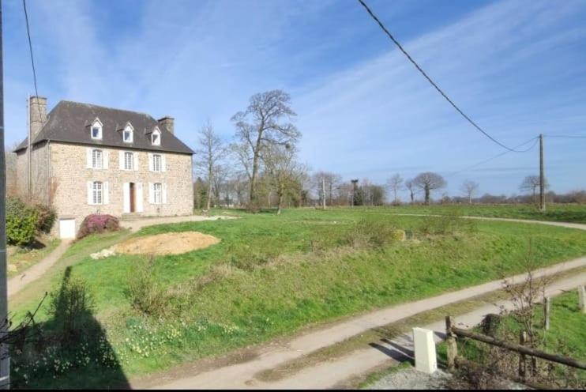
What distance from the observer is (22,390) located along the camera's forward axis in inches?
234

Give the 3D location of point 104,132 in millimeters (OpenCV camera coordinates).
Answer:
(-14355, -4845, 32156)

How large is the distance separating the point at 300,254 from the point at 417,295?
4.16 meters

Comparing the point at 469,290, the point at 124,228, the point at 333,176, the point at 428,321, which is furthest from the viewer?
the point at 333,176

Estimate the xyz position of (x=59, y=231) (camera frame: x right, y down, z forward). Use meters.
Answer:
(-15.76, 2.37, 28.50)

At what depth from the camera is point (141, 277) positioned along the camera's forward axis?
9.87 meters

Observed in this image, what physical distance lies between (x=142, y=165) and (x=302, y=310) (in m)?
26.4

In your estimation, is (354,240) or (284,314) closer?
(284,314)

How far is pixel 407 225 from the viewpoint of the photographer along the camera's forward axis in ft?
66.7

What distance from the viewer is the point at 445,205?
52.1m

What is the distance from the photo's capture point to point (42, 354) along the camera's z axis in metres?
7.04

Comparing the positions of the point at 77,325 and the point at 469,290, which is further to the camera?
the point at 469,290

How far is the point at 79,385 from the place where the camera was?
6258 millimetres

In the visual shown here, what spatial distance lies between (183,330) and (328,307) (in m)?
4.08

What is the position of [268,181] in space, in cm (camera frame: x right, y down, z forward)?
(-236, -143, 4141)

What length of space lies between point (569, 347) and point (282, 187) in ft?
105

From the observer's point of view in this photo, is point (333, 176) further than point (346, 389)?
Yes

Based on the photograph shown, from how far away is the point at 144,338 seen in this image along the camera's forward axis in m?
8.07

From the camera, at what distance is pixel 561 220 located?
32.1 metres

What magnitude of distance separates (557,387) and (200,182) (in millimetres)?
55922

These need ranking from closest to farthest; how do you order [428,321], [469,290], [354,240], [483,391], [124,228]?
[483,391] → [428,321] → [469,290] → [354,240] → [124,228]

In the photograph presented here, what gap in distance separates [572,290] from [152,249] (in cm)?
1509

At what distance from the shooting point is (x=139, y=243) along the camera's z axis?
18859mm
